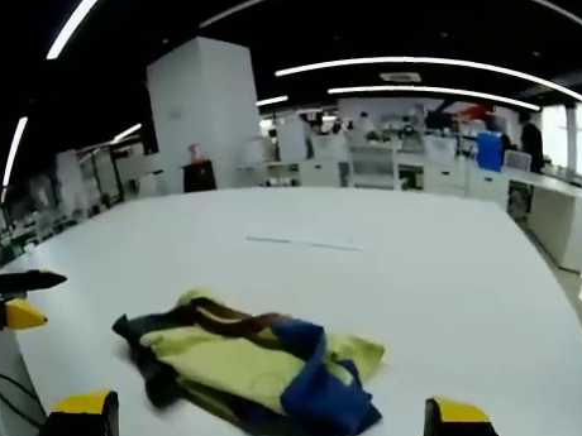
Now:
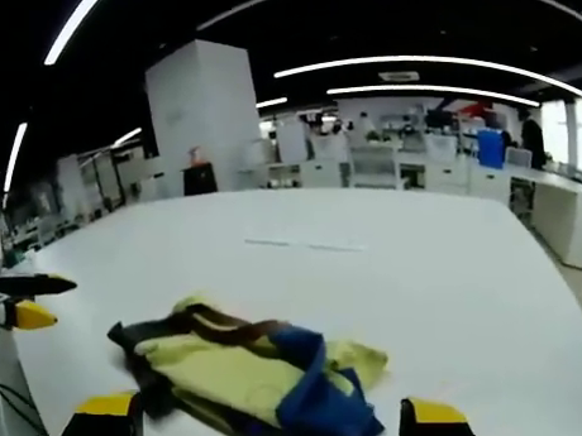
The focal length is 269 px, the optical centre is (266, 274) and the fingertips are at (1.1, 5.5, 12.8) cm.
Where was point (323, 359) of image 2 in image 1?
[324, 351]
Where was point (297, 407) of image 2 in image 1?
[300, 395]
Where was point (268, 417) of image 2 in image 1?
[273, 405]
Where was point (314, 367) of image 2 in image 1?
[315, 358]
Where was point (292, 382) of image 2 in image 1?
[295, 372]
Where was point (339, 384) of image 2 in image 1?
[339, 374]
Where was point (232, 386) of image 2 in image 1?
[236, 375]
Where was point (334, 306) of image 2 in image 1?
[334, 301]
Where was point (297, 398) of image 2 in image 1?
[300, 387]
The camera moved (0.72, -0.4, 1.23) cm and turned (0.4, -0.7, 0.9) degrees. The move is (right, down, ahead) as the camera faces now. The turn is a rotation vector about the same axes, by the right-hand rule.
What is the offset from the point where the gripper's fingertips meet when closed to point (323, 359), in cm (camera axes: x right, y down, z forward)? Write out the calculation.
Same point in image 1: (324, 351)
Lens distortion: small
With the camera's turn undone = (324, 351) rotated by (-0.4, 0.7, -0.9) degrees = (329, 352)
Shift in y = 352 − 359 = -7 px, too small to triangulate
Depth by eye ≈ 22.5 cm
Right of the camera ≈ 5.0 cm
Down from the camera ≈ 7.5 cm
From the fingertips = (right, down, depth) − fingertips = (5.0, 7.5, 22.5) − (1.1, 5.5, 12.8) = (3.9, 2.0, 9.7) cm
Between the fingers? no
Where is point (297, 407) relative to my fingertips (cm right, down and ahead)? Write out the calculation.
Same point in image 1: (300, 395)
Lens distortion: too large to triangulate
Depth by eye ≈ 18.5 cm
Right of the camera ≈ 2.4 cm
Down from the camera ≈ 10.1 cm
From the fingertips = (right, down, depth) − fingertips = (2.4, 10.1, 18.5) − (1.1, 5.5, 12.8) = (1.3, 4.6, 5.7) cm
Between the fingers? no
